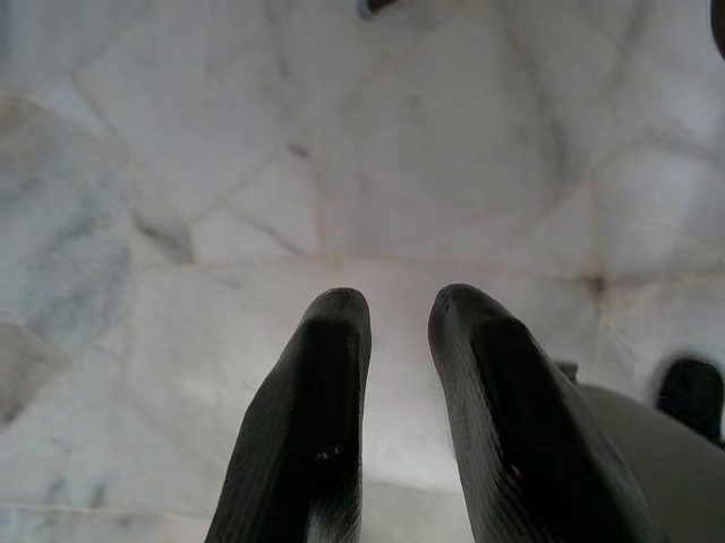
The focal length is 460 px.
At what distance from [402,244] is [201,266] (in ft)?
1.001

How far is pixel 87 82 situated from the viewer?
2.742 ft

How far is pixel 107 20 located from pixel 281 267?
1.974 ft

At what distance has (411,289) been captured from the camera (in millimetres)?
658

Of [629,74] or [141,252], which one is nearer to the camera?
[629,74]

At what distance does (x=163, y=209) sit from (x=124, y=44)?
14.26 inches

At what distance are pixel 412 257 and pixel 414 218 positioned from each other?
5.5 centimetres

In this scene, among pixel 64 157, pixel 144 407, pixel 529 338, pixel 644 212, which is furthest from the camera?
pixel 64 157

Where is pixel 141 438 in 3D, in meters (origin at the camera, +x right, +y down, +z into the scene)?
(-0.347, 0.256, 0.708)

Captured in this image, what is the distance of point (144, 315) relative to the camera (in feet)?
2.322

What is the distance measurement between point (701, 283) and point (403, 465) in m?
0.477

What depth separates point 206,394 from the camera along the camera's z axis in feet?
2.278

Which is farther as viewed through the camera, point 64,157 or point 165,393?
point 64,157

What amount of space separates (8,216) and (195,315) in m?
0.405

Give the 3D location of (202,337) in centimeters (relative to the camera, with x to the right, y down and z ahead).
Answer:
(-24.7, 9.9, 69.5)

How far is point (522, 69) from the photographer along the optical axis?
64.9 centimetres

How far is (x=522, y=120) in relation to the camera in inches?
25.41

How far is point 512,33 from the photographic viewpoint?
0.653 meters

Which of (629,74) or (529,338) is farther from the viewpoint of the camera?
(629,74)

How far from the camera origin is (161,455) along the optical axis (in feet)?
2.306

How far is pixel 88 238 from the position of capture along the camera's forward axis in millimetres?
742

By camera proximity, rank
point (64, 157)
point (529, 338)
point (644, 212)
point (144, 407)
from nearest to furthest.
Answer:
point (529, 338) < point (644, 212) < point (144, 407) < point (64, 157)

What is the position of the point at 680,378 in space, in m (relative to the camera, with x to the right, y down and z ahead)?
(0.418, 0.142, 0.611)
